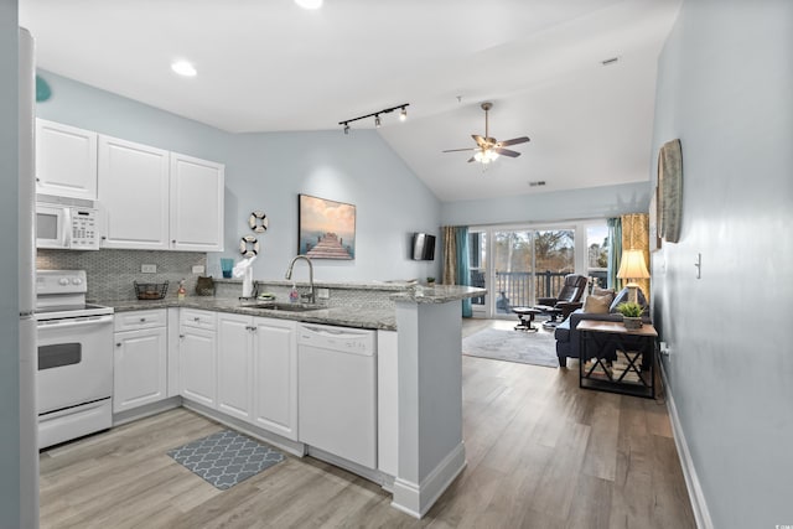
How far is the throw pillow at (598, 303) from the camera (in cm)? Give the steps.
Edge pixels: (583, 304), (609, 303)
Physical size: about 29.8 cm
Apparent size = sqrt((609 - 583)^2 + (304 - 303)^2) = 26 px
Focal length: about 370 px
Depth = focal length * physical size / apparent size = 370 * 29.8 / 26 = 424.1 cm
